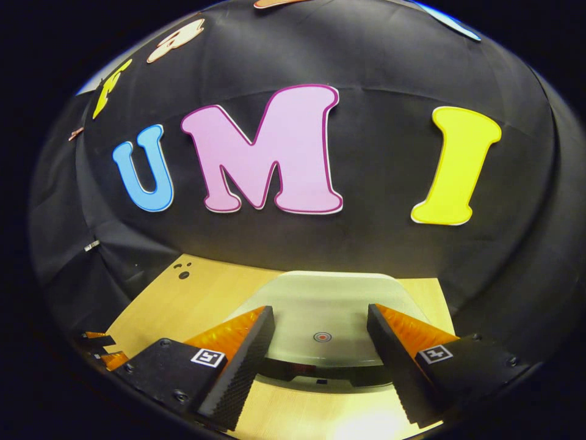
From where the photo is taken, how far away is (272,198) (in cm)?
42.9

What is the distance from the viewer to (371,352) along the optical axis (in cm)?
11.4

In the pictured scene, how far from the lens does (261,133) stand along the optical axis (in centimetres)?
33.7

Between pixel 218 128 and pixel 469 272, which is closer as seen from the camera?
pixel 218 128

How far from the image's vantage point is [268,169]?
0.383 metres

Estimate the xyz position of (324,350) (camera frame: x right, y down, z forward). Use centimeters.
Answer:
(2.2, 12.1, 12.6)

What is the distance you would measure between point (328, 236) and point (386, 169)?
227 mm

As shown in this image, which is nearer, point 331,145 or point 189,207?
point 331,145

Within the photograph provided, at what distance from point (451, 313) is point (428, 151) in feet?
2.361

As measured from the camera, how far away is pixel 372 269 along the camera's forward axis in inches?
20.35

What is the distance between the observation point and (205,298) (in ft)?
1.952

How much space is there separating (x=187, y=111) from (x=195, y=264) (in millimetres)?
707

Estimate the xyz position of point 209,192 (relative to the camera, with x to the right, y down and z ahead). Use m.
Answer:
(-0.211, -0.078, 0.462)

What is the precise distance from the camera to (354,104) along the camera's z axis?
26.3 cm

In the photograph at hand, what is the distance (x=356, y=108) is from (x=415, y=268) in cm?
49.1

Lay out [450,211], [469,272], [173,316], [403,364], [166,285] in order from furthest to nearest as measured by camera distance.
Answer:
[166,285]
[173,316]
[469,272]
[450,211]
[403,364]

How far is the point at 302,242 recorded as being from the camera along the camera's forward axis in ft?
1.653

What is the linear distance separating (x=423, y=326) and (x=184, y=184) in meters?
0.564

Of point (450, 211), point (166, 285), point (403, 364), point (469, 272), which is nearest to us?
point (403, 364)

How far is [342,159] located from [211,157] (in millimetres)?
280

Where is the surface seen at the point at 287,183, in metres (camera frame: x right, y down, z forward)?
(-0.011, -0.084, 0.392)

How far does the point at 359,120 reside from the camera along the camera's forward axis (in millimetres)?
278
